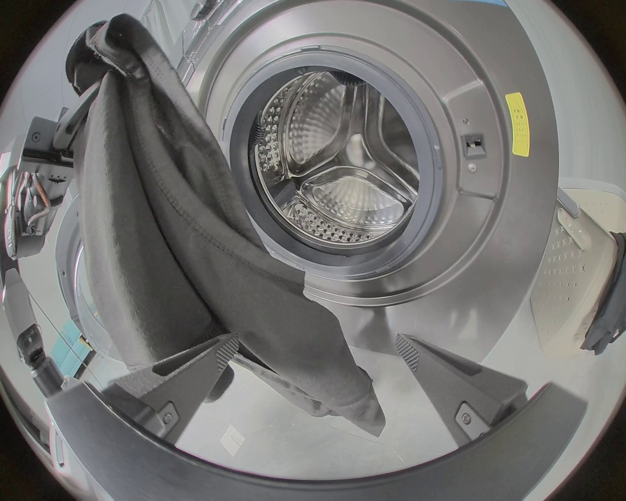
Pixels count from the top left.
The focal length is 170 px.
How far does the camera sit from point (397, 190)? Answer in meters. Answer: I'd say 0.426 meters.
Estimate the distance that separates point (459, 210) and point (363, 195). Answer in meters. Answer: Just about 0.363 meters.
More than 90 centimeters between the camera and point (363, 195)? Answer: Nope.
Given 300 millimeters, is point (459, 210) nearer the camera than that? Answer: Yep.
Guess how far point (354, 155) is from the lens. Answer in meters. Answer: Approximately 0.419 meters.
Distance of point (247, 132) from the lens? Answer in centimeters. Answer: I'd say 23.6 centimeters.
